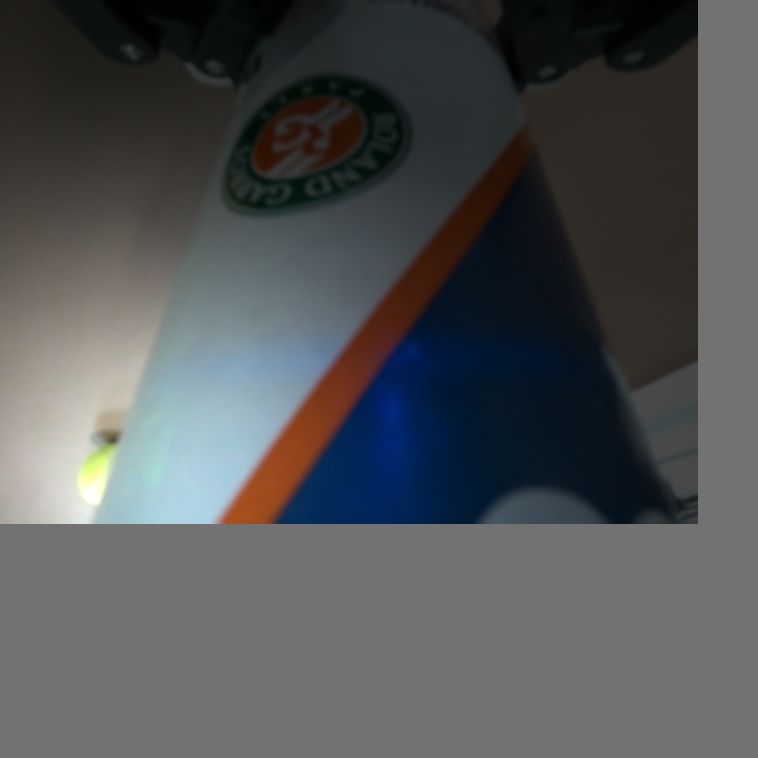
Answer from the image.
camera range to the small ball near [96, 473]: 496 mm
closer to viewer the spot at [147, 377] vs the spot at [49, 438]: The spot at [147, 377]
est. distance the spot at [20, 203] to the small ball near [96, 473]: 375 mm
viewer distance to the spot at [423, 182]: 69 mm
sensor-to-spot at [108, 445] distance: 524 mm
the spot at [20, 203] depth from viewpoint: 273 mm
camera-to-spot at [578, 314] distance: 68 mm
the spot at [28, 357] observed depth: 395 mm
